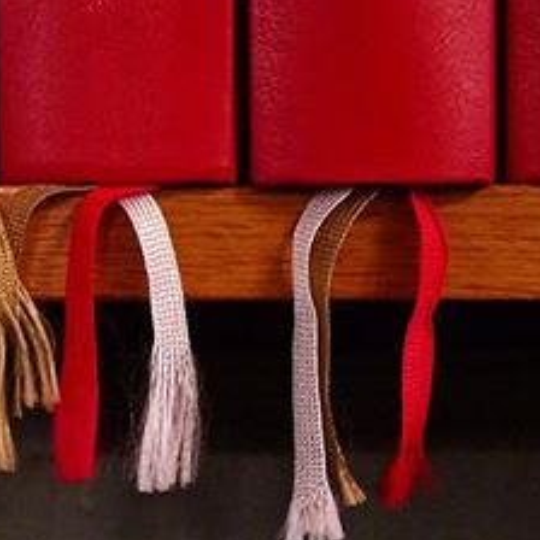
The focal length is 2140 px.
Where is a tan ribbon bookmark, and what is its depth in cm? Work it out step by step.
Position in the image: (324, 333)
Endpoints: (333, 210), (348, 507)
Size in pixels = √((348 − 333)² + (507 − 210)²) = 297 px
Actual size ≈ 5.3 cm
Depth = focal length × actual size ÷ size in pixels = 2140 × 5.3 ÷ 297 = 38.2 cm
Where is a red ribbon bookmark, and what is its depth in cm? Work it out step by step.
Position in the image: (418, 360)
Endpoints: (398, 507), (430, 201)
Size in pixels = √((430 − 398)² + (507 − 201)²) = 308 px
Actual size ≈ 5.6 cm
Depth = focal length × actual size ÷ size in pixels = 2140 × 5.6 ÷ 308 = 38.9 cm
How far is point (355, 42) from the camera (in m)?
0.38
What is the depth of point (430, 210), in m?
0.38
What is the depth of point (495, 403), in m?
0.50
